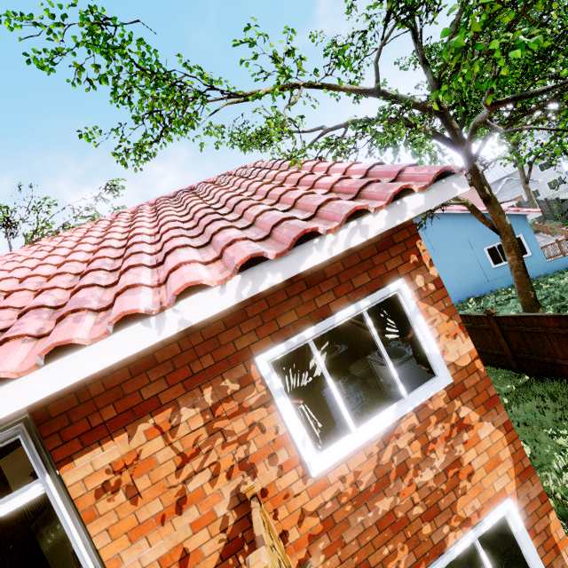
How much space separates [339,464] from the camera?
3096 mm

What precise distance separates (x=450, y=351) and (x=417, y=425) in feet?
3.23

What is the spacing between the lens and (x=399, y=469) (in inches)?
127

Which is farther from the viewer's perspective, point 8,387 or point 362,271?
point 362,271

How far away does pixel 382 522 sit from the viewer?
3.13 meters

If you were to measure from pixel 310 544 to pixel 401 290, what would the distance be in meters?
2.91

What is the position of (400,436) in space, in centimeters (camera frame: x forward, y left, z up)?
(327, -135, -175)

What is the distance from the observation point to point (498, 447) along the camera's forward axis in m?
3.52

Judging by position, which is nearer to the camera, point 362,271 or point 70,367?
point 70,367

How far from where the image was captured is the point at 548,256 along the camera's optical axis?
54.4ft

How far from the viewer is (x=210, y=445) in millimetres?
2850

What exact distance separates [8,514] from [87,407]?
10.8ft

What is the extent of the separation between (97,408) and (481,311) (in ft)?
62.2

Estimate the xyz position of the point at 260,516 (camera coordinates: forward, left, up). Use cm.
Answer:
(251, 21, -205)

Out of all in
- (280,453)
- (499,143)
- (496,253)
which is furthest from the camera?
(496,253)

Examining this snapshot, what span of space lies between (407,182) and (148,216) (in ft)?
15.8

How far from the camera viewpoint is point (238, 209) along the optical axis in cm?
400

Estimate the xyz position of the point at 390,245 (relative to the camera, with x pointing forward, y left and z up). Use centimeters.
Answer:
(348, -131, 47)

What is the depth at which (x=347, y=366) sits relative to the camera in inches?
271

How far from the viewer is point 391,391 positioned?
4.53 meters

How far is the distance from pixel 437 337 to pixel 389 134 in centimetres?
498

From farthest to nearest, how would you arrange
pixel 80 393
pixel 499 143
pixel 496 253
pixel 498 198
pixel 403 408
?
pixel 498 198
pixel 496 253
pixel 499 143
pixel 403 408
pixel 80 393

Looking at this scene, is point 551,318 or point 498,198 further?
point 498,198
